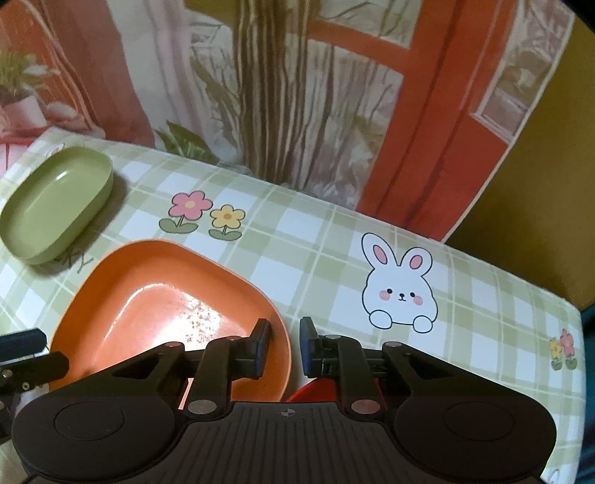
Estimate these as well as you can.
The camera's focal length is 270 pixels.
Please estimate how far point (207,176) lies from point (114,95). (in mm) about 190 mm
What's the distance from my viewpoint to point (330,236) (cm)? about 24.3 cm
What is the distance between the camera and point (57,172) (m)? about 0.241 m
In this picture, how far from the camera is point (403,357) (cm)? about 7.8 cm
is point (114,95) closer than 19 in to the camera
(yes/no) yes
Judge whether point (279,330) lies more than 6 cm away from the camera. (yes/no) yes
